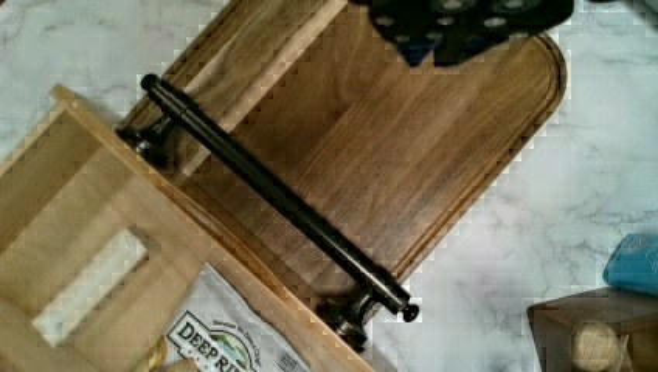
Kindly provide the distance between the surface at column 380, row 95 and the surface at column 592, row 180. Estimated: 22.0 centimeters.
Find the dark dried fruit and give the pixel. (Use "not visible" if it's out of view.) not visible
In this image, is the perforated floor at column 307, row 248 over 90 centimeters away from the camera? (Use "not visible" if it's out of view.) not visible
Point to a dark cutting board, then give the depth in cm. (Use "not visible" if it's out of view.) column 388, row 132, 46.4 centimeters
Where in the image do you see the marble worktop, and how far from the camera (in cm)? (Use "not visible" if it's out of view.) column 573, row 179, 46.5 centimeters
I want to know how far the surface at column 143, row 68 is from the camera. Around 50.0 centimeters.
